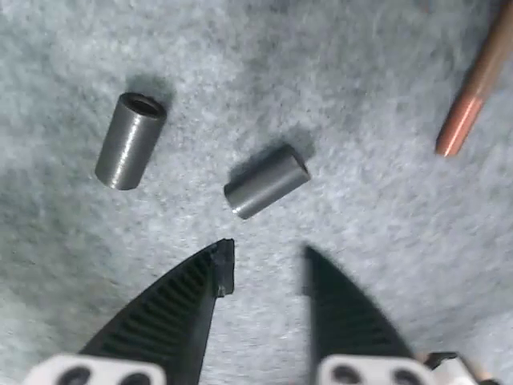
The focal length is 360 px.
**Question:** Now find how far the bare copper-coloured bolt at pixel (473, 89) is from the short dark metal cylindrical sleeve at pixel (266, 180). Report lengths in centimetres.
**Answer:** 8.8

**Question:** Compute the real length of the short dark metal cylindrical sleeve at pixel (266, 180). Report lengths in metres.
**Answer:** 0.038

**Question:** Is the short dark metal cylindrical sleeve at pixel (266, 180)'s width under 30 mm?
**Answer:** yep

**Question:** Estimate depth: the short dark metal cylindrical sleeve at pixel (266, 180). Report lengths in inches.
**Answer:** 6.2

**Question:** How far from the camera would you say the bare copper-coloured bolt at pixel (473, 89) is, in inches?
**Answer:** 5.6

